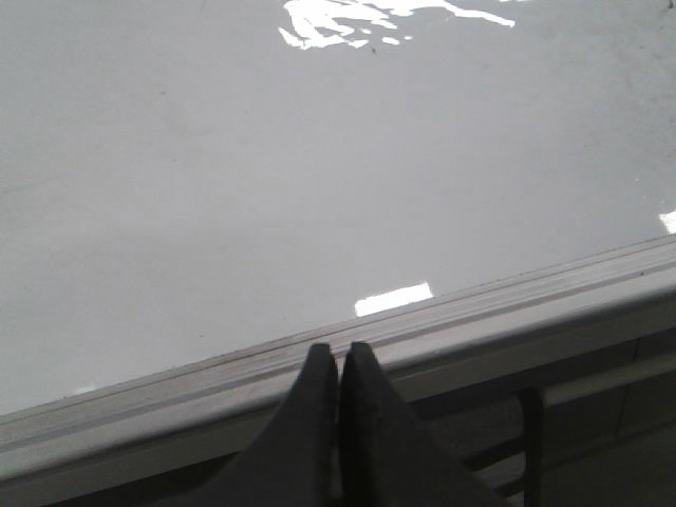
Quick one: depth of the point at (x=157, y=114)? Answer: I'd estimate 17.7 cm.
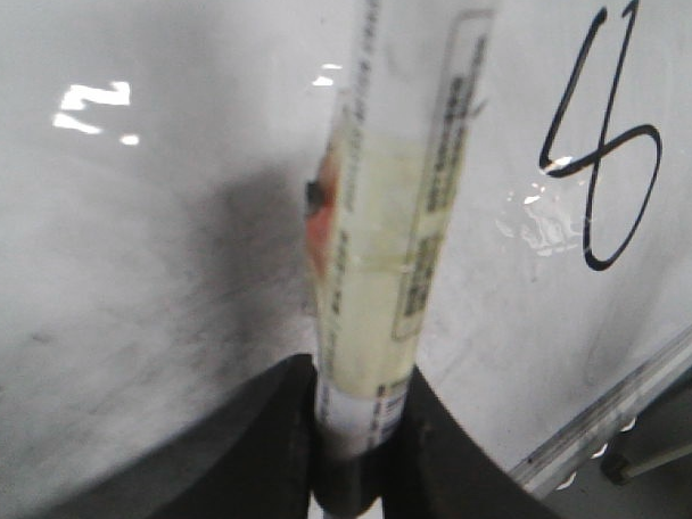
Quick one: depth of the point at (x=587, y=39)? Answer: I'd estimate 14.4 cm.
